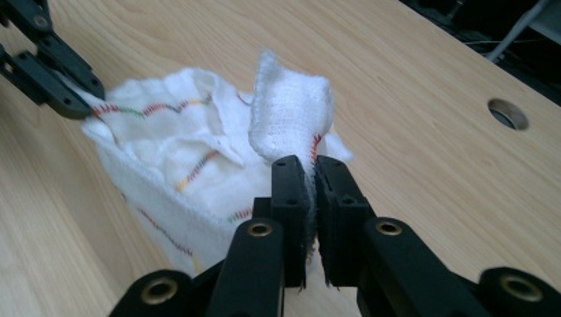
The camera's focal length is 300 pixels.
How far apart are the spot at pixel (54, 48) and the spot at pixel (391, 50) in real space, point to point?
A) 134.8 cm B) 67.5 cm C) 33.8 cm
C
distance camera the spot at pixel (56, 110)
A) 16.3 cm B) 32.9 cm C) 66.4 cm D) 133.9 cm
A
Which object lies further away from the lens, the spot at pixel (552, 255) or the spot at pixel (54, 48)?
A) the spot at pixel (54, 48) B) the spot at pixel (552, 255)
B
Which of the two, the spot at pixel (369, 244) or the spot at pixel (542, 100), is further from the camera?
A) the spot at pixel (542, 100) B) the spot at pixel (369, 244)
A
